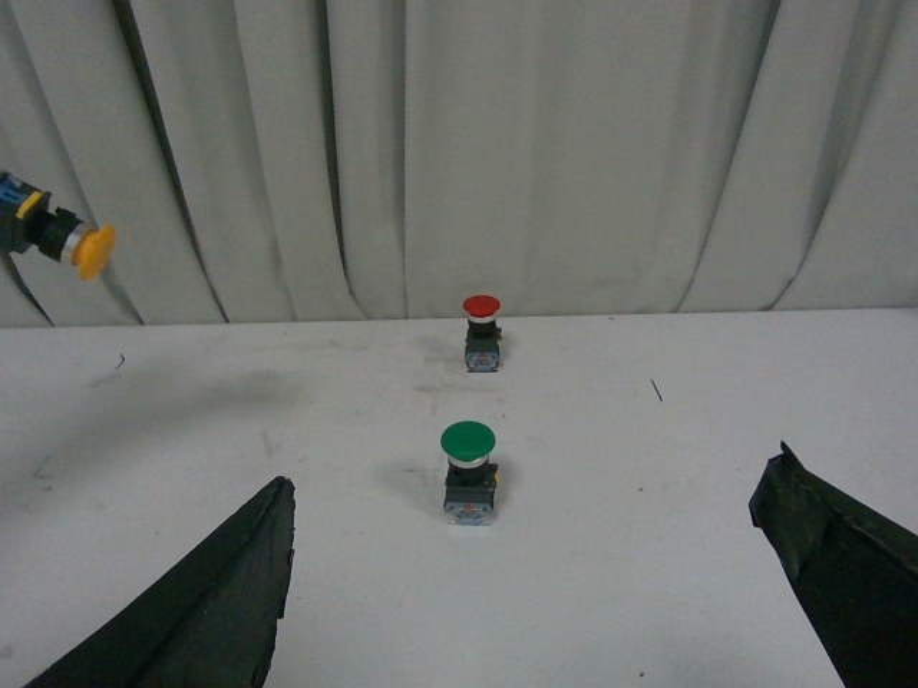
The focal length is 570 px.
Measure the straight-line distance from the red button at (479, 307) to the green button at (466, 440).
20.9 centimetres
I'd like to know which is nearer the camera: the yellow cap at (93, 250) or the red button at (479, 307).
The yellow cap
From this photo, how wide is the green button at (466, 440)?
3.5 centimetres
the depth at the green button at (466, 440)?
39.5 centimetres
